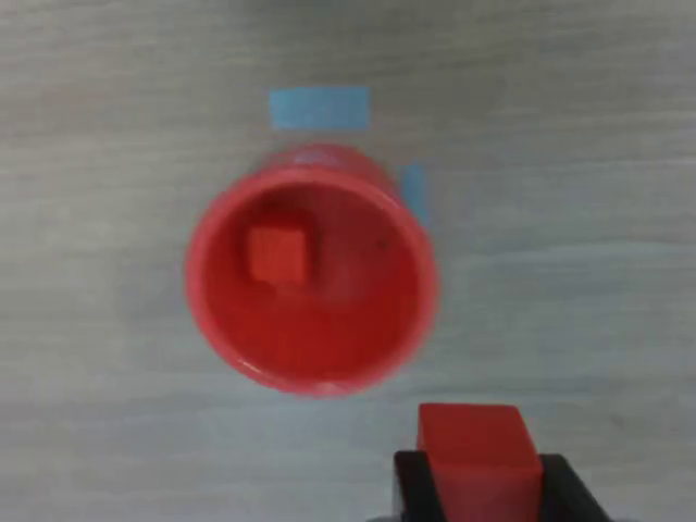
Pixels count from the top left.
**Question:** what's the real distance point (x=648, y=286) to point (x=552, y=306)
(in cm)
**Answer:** 4.6 cm

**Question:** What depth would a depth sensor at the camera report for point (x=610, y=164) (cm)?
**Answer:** 30.3 cm

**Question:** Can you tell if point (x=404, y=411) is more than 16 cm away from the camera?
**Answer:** Yes

